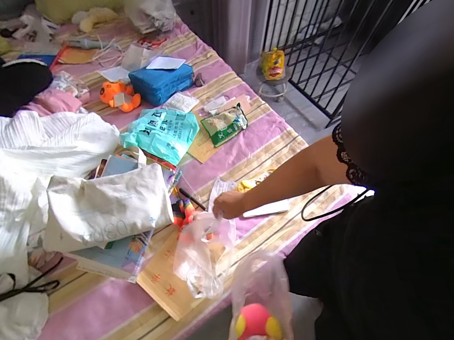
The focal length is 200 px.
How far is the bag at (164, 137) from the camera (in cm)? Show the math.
Edges: (131, 122), (191, 144)
Real span ≈ 26.3 cm
Span in the image = √((191 - 131)² + (144 - 122)²) = 64 px
Distance = focal length · real span / span in the image = 200 · 26.3 / 64 = 82.2 cm
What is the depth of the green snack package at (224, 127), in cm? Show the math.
Edges: (208, 134), (245, 116)
Real span ≈ 18.8 cm
Span in the image = √((245 - 208)² + (134 - 116)²) = 41 px
Distance = focal length · real span / span in the image = 200 · 18.8 / 41 = 91.7 cm
